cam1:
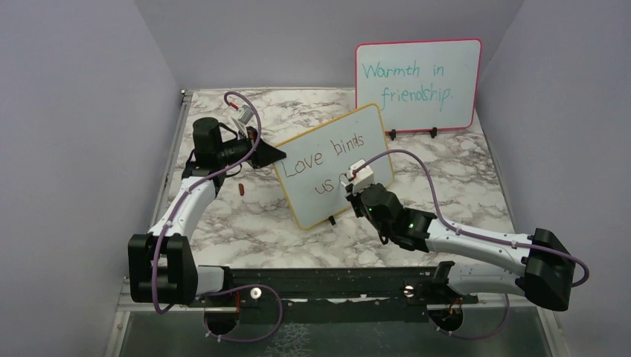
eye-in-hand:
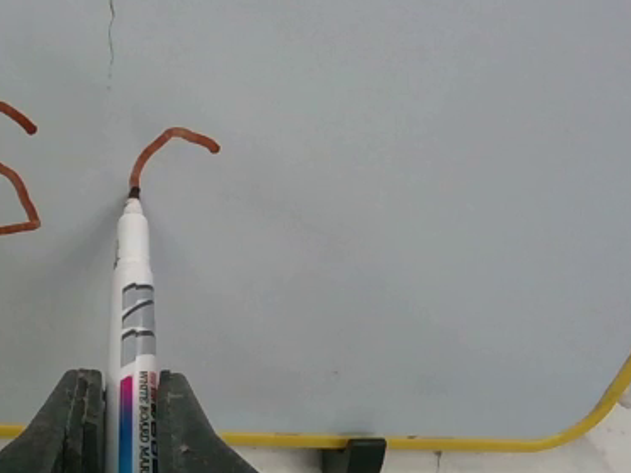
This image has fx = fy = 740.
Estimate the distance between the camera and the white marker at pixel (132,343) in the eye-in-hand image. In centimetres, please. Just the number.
14.4
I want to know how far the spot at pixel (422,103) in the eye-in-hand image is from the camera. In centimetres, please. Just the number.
20.1
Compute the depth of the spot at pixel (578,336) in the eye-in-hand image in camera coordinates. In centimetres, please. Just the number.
26.2
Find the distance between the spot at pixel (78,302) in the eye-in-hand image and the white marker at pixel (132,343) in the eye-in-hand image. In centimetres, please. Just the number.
7.2
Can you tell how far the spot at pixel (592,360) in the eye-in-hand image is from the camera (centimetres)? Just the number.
27.0
